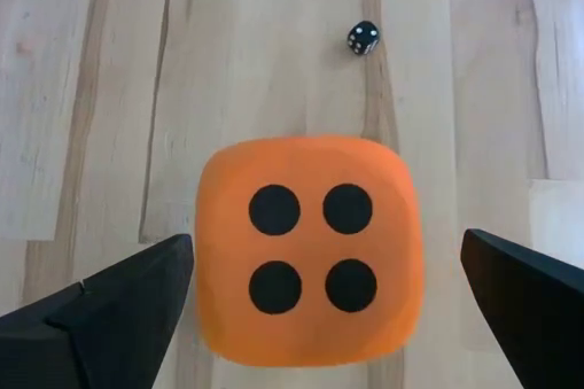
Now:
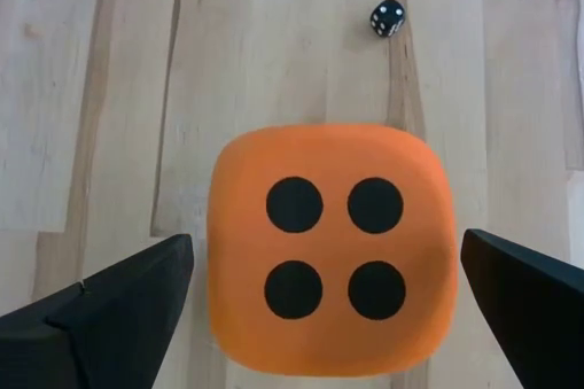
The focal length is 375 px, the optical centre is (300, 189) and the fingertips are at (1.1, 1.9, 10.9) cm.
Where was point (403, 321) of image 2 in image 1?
[376, 313]
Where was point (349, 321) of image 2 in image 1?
[327, 315]
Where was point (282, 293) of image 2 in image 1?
[265, 290]
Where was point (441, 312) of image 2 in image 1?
[409, 304]
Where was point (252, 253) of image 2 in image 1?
[237, 255]
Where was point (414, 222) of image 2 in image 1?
[383, 223]
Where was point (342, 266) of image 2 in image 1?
[319, 265]
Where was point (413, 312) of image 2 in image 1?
[385, 305]
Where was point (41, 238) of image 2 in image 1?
[31, 246]
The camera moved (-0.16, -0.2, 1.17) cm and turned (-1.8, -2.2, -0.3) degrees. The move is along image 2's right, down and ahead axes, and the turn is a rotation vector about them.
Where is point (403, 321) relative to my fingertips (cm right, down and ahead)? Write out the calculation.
Match in image 1: (376, 313)
Lens distortion: small
Corrected for the turn = (376, 313) rotated by (1.8, 2.2, 0.3) degrees = (390, 301)
Parallax in y = 301 − 321 = -20 px
Pixels from centre = 301 − 189 = 112 px
Depth = (focal length × move down − pixels from centre × move ahead) / parallax = (375 × (-0.2) − 112 × 1.17) / (-20) = (-75 − 131.04) / (-20) = -206.04 / (-20) = 10.3 cm
Right of the camera = (x − centre x) × depth / focal length = (403 − 300) × 10.3 / 375 = 2.8 cm
Down from the camera = (y − centre y) × depth / focal length = (321 − 189) × 10.3 / 375 = 3.6 cm
From the fingertips = (right, down, depth) − fingertips = (2.8, 3.6, 10.3) − (1.1, 1.9, 10.9) = (1.7, 1.7, -0.6) cm
Is that point where the fingertips would close? maybe
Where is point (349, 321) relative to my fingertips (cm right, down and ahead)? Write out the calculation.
Match in image 1: (327, 315)
Lens distortion: small
Corrected for the turn = (327, 315) rotated by (1.8, 2.2, 0.3) degrees = (341, 303)
Parallax in y = 303 − 321 = -18 px
Pixels from centre = 303 − 189 = 114 px
Depth = (focal length × move down − pixels from centre × move ahead) / parallax = (375 × (-0.2) − 114 × 1.17) / (-18) = (-75 − 133.38) / (-18) = -208.38 / (-18) = 11.6 cm
Right of the camera = (x − centre x) × depth / focal length = (349 − 300) × 11.6 / 375 = 1.5 cm
Down from the camera = (y − centre y) × depth / focal length = (321 − 189) × 11.6 / 375 = 4.1 cm
From the fingertips = (right, down, depth) − fingertips = (1.5, 4.1, 11.6) − (1.1, 1.9, 10.9) = (0.4, 2.2, 0.7) cm
Is that point where the fingertips would close? no
